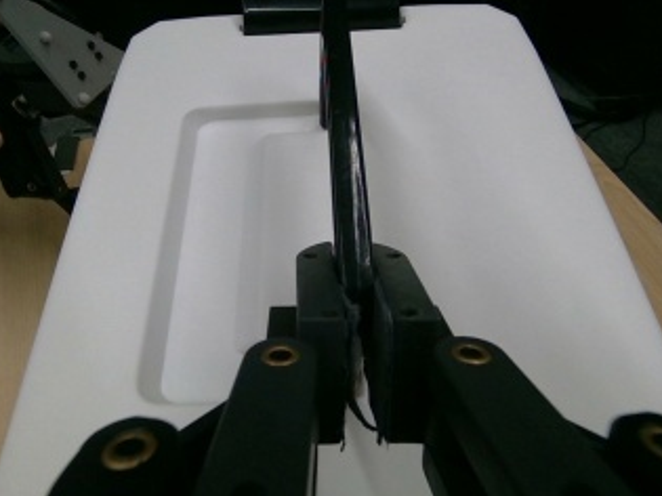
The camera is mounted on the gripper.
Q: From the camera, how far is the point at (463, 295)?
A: around 132 mm
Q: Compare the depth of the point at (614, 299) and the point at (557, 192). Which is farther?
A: the point at (557, 192)
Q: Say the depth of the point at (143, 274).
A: around 138 mm
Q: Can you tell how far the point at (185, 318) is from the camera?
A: around 138 mm
